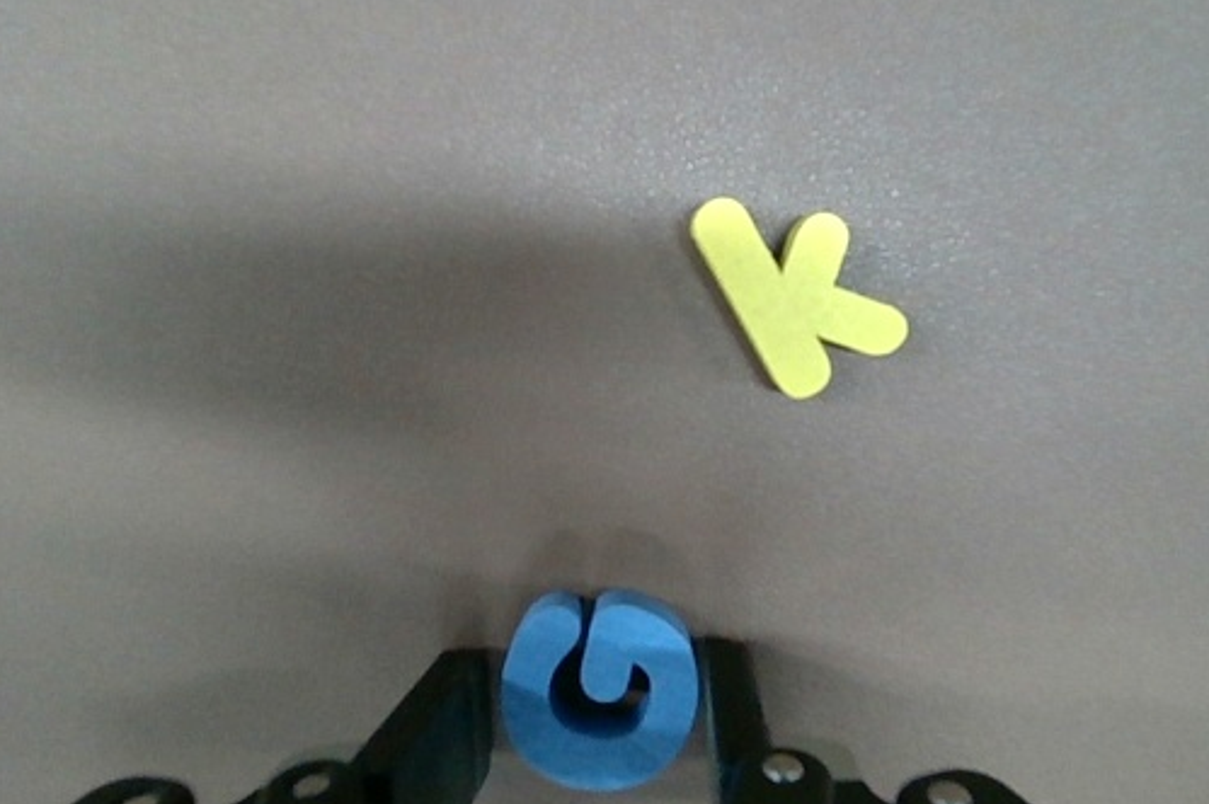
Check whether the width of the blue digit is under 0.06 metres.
yes

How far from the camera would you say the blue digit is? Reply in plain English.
0.151 metres.

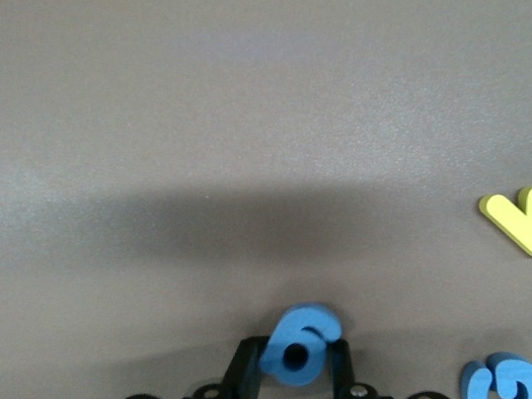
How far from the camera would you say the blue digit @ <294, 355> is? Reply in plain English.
0.153 metres.

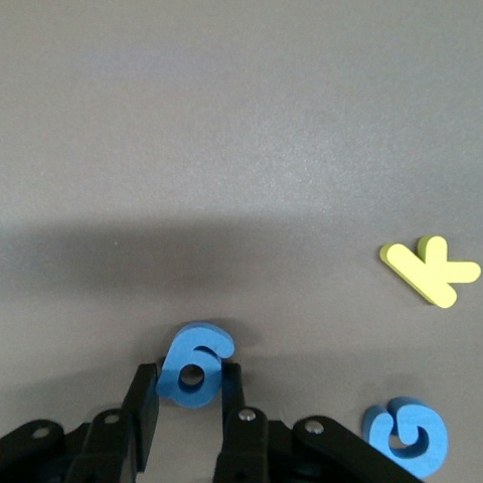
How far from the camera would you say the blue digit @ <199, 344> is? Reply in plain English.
0.147 metres.

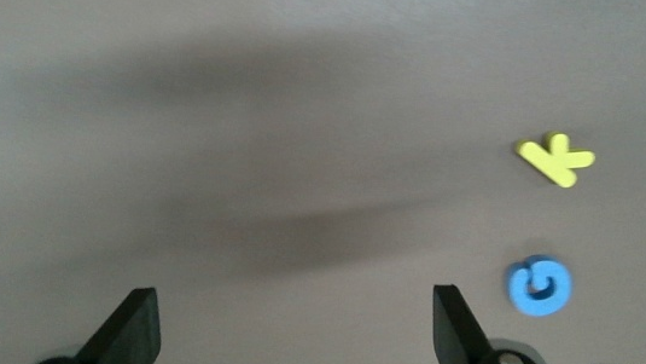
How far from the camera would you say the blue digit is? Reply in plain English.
0.242 metres.

